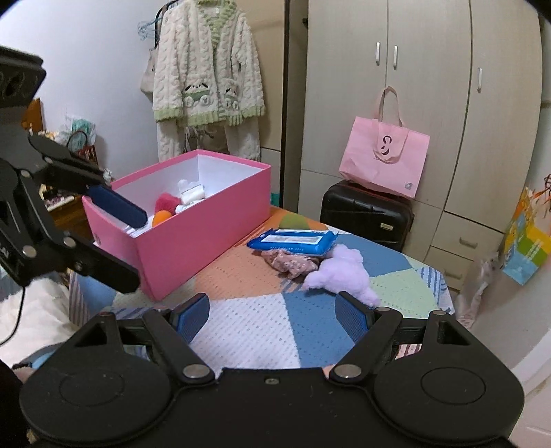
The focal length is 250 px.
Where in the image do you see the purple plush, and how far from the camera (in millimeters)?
(340, 272), 336 millimeters

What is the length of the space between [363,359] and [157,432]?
0.175 ft

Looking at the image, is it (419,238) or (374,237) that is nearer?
(374,237)

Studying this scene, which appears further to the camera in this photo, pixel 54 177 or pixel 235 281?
pixel 235 281

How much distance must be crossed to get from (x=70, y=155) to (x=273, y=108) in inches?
49.79

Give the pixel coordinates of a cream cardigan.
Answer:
[207,76]

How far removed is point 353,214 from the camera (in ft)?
3.08

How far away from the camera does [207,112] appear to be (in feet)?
3.31

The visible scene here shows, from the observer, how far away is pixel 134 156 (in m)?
1.46

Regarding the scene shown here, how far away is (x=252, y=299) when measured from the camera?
34.1cm

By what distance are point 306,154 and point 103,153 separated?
3.962 feet

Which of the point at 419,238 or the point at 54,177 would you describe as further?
the point at 419,238

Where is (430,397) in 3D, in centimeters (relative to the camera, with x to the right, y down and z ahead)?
(3.4, 3.4, 4.0)

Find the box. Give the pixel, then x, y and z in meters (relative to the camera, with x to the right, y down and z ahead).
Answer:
(193, 248), at (-0.110, 0.012, 0.352)

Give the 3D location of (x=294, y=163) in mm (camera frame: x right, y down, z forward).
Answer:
(124, -412, 1349)

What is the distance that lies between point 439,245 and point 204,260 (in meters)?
1.08

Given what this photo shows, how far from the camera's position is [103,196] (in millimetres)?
178

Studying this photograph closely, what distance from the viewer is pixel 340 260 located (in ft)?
1.16

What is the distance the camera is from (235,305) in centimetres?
33.1

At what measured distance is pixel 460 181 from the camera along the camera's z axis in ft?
2.73
